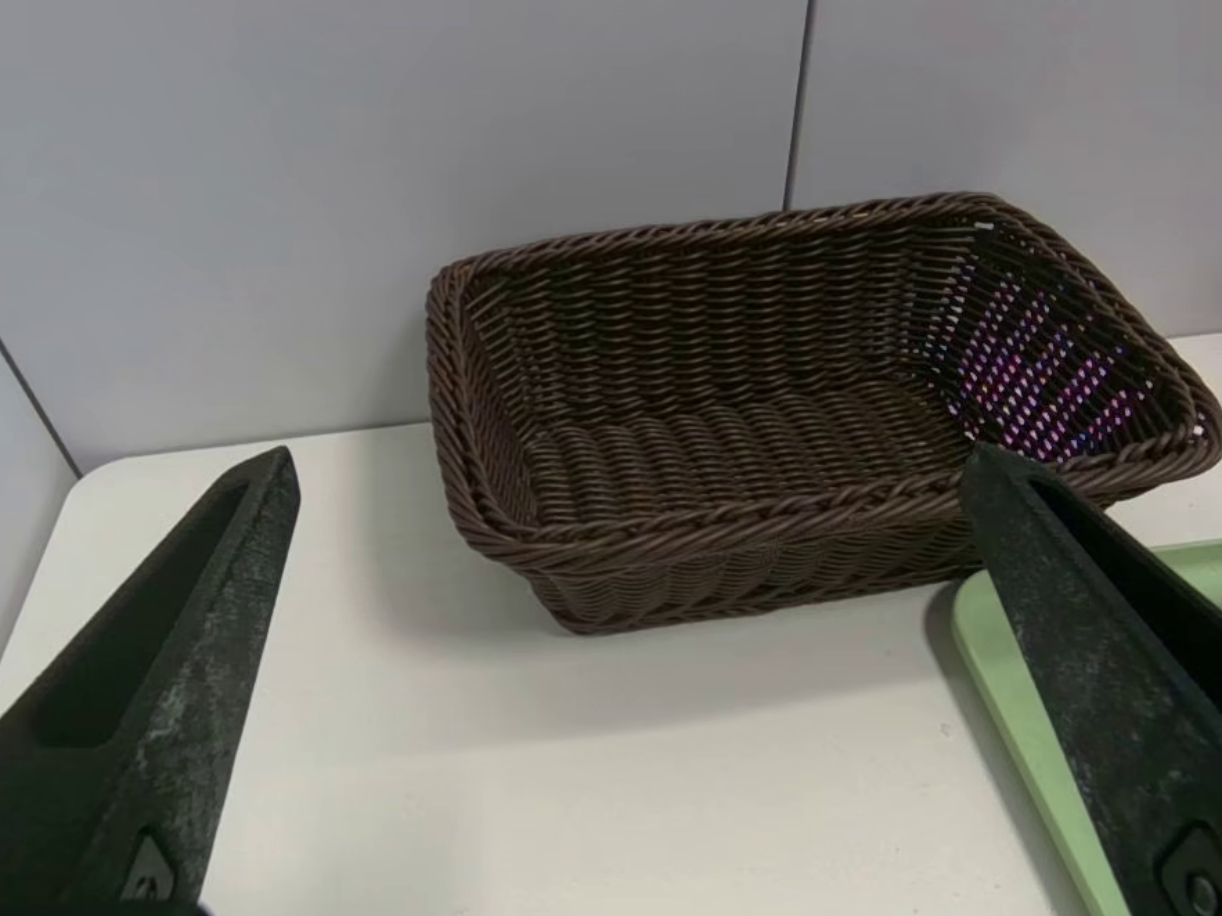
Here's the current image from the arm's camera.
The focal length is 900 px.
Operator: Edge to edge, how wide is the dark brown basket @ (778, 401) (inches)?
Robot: The dark brown basket @ (778, 401) is roughly 7.5in across.
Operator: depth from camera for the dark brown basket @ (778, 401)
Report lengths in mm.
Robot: The dark brown basket @ (778, 401) is at a depth of 487mm.
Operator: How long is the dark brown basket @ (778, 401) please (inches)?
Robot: The actual length of the dark brown basket @ (778, 401) is close to 11.7in.
